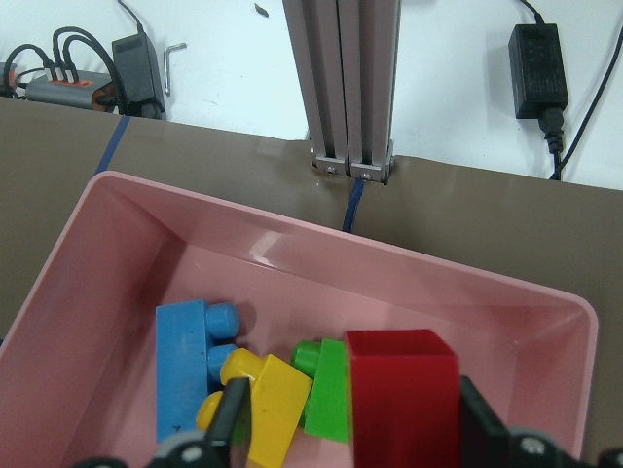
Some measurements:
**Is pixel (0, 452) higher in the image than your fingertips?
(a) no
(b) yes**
(a)

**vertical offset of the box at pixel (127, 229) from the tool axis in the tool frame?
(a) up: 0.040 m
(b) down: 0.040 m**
(a)

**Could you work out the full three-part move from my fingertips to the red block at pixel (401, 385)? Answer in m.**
Right: 0.016 m; up: 0.012 m; back: 0.017 m.

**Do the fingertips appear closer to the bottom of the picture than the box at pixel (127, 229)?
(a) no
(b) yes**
(b)

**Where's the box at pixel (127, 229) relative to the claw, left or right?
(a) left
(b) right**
(a)

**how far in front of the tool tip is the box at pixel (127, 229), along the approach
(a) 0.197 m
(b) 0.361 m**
(a)

